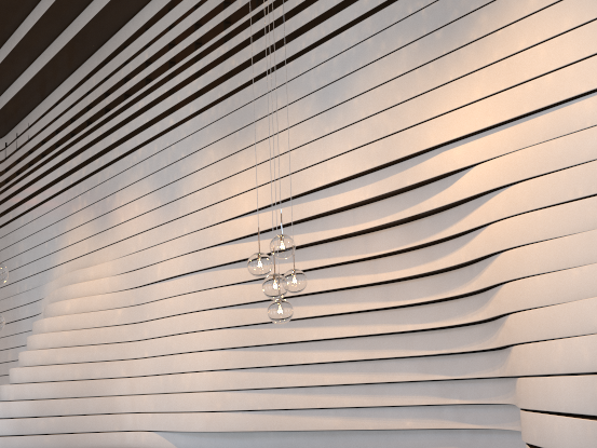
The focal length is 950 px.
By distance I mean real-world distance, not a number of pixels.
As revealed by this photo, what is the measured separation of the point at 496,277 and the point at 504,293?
132 mm

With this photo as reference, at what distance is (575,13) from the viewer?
16.3 feet

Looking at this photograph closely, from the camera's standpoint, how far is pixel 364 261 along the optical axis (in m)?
6.95

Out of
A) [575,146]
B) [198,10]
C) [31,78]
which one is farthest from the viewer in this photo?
[31,78]

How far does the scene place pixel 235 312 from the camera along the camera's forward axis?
322 inches

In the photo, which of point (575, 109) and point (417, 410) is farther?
point (417, 410)

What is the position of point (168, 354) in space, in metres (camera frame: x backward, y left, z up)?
(-9.21, 1.24, -1.26)

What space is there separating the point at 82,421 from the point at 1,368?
174 inches

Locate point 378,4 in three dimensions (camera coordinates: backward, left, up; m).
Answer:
(-6.49, -0.54, 1.47)

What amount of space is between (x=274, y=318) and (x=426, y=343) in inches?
48.9

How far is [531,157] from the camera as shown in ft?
17.0

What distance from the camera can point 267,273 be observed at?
6304 millimetres

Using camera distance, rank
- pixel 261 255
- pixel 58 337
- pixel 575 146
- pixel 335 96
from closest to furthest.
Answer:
pixel 575 146, pixel 261 255, pixel 335 96, pixel 58 337

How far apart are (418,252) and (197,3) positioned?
3.95 meters

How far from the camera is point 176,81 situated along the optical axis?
9.21 meters

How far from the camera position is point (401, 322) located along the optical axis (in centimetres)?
683

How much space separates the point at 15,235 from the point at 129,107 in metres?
3.93

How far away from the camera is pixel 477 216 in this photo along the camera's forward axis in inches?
222

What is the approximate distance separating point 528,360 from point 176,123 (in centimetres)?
514

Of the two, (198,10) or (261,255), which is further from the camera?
(198,10)

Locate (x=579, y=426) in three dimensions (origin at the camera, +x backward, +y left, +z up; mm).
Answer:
(-3883, -1181, -854)

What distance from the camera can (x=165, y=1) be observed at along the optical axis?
9646mm

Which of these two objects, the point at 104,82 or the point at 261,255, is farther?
the point at 104,82
